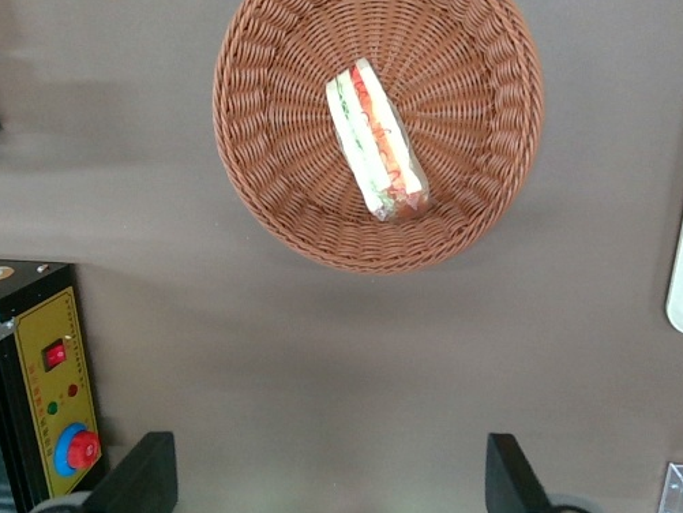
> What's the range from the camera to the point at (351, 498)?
About 66 centimetres from the camera.
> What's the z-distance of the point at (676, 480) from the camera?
Roughly 59 centimetres.
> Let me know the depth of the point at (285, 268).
Approximately 58 centimetres.
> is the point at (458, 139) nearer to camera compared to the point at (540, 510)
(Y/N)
N.
